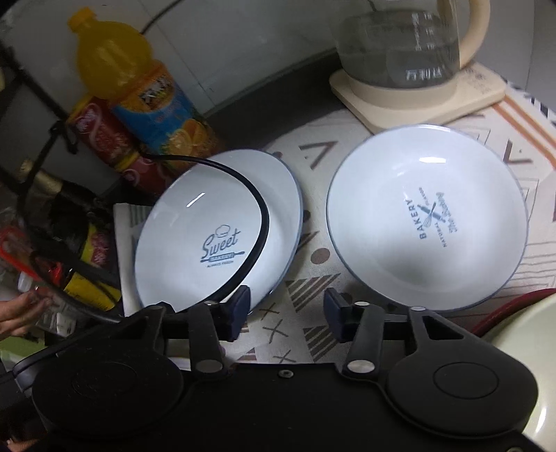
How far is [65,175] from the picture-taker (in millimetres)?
262

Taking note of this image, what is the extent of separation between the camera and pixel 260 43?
0.950ft

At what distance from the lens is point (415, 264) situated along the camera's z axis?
0.190 meters

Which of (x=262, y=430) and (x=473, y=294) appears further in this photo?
(x=473, y=294)

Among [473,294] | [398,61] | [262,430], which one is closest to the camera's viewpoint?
[262,430]

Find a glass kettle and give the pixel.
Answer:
[400,49]

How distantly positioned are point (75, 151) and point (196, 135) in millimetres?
179

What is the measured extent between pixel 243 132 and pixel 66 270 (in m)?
0.287

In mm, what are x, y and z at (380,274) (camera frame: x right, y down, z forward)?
(74, 35, 191)

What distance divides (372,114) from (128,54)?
267 mm

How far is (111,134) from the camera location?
253mm

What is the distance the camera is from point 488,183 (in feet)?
0.577

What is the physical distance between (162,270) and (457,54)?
1.325ft

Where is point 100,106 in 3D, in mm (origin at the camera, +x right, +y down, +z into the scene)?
(-223, -149, 226)

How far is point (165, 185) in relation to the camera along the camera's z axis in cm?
33.4

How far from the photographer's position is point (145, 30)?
0.215 metres

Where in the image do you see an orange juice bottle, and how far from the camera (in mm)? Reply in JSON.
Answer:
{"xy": [146, 101], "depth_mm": 218}

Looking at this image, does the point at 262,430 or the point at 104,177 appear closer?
the point at 262,430

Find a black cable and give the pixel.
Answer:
(264, 220)

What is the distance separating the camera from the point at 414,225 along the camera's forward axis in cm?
20.2
